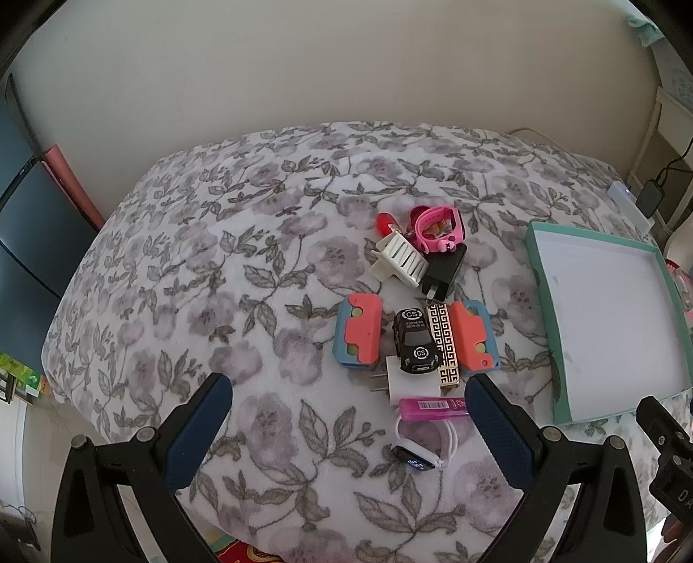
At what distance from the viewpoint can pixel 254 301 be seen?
0.981 feet

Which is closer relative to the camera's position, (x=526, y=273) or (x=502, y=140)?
(x=526, y=273)

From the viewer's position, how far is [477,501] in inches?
6.03

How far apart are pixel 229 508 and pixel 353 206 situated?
0.373m

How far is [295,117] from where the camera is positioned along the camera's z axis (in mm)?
551

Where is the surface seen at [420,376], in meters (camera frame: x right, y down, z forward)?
(0.059, 0.074, 0.203)

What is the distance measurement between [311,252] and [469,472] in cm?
28.6

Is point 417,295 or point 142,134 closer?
point 417,295

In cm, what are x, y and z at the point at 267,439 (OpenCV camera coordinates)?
(-7.2, 14.2, 21.2)

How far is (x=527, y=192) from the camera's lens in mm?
336

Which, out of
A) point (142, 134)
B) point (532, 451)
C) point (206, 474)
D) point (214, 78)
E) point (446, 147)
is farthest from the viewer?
point (142, 134)

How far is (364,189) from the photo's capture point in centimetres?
37.3

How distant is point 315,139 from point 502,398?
1.754 ft

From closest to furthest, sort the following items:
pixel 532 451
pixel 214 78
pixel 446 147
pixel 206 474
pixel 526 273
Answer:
pixel 532 451
pixel 206 474
pixel 526 273
pixel 446 147
pixel 214 78

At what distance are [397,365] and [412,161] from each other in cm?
32.7

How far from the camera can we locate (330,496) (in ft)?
0.581

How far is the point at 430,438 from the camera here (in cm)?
19.6

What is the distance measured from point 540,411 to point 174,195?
695 mm

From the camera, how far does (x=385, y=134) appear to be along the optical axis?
46.5cm

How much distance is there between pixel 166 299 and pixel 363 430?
308 millimetres

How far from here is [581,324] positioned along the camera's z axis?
0.712 ft

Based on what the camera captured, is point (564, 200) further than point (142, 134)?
No

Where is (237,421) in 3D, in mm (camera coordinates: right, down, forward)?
(-105, 133, 224)
